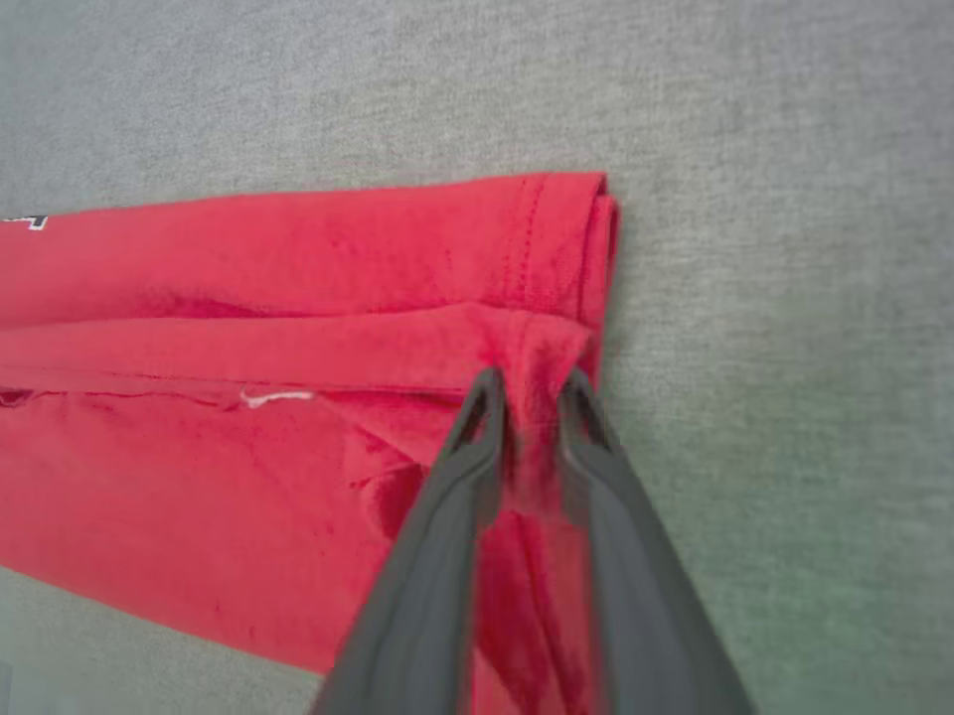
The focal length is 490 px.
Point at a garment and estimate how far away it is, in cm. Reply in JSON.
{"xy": [191, 365], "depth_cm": 13.6}
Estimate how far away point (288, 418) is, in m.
0.14
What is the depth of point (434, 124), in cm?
13.7
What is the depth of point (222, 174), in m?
0.17
